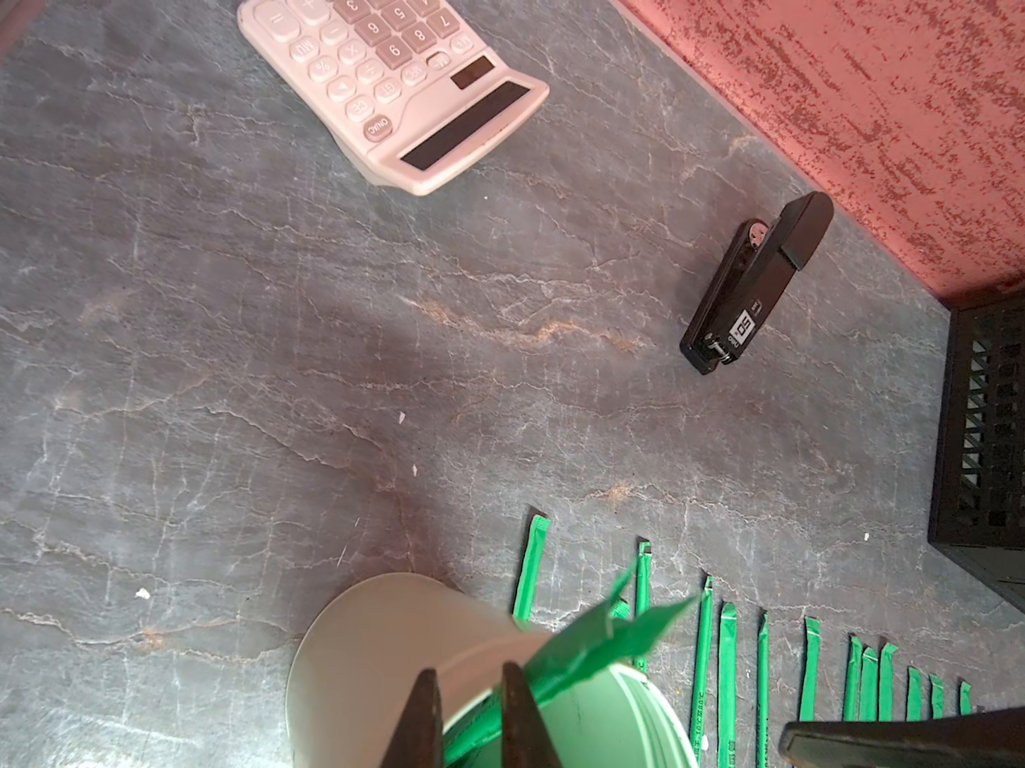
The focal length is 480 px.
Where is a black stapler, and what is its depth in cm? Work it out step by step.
Pixel: (768, 251)
Edges: (690, 361), (810, 192)
Apparent size = √((810 − 690)² + (361 − 192)²) = 207 px
Actual size ≈ 15.0 cm
Depth = focal length × actual size / apparent size = 480 × 15.0 / 207 = 34.8 cm
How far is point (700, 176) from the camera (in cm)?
39.7
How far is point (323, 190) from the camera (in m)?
0.271
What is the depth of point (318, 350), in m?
0.259
